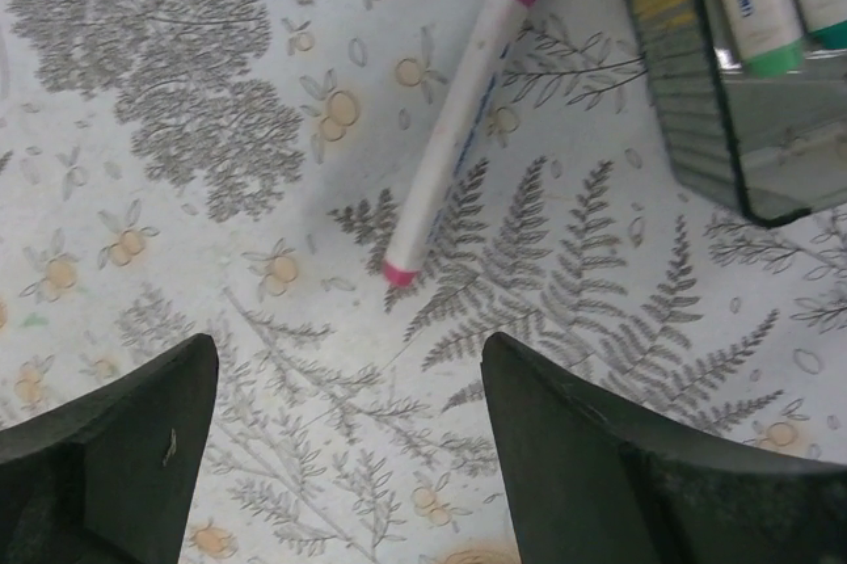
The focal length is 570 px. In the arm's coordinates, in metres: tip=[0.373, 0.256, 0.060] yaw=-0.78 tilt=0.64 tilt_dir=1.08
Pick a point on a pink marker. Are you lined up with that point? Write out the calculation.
Pink marker: pixel (437, 171)
Spot straight below the gripper: (381, 286)
Offset right in the image ≈ 0.019 m
Offset up in the image ≈ 0.042 m
Image right, in the arm's axes = (cos(yaw), sin(yaw)) = (cos(-0.78), sin(-0.78)) = (0.711, -0.703)
Image up, in the arm's axes = (-sin(yaw), cos(yaw)) = (0.703, 0.711)
Move = offset right × image right + offset up × image up = 0.019 × (0.711, -0.703) + 0.042 × (0.703, 0.711) = (0.043, 0.017) m
New position = tip + move = (0.373, 0.256) + (0.043, 0.017) = (0.416, 0.273) m
Length of the move = √(0.043² + 0.017²) = 0.046 m
Lined up (within 0.02 m)? 0.046 ≥ 0.02, so no
